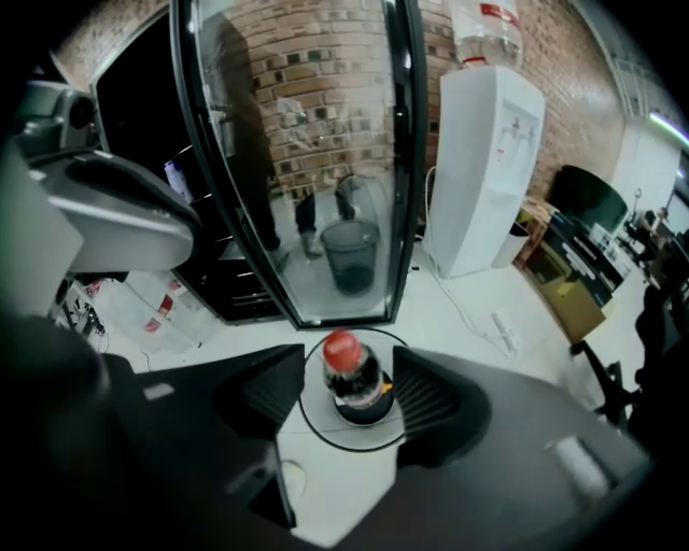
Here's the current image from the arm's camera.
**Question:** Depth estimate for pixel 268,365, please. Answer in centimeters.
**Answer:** 6.2 centimeters.

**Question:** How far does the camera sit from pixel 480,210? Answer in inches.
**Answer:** 18.0 inches.

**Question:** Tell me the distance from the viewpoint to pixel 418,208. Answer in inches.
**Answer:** 10.8 inches.

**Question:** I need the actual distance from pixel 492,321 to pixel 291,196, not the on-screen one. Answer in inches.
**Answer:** 32.8 inches.

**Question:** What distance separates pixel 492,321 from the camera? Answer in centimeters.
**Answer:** 52.8 centimeters.

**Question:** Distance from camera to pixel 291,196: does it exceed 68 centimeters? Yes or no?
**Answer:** No.

